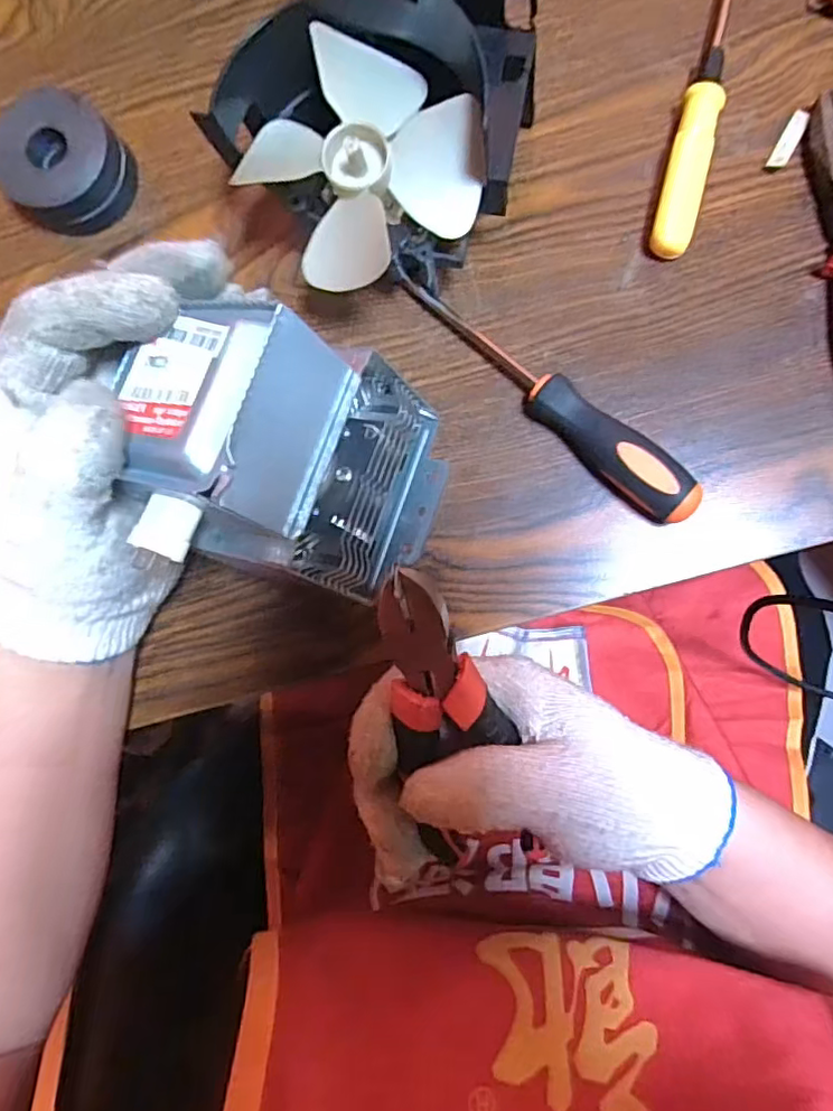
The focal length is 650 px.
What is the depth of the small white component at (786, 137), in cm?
33.3
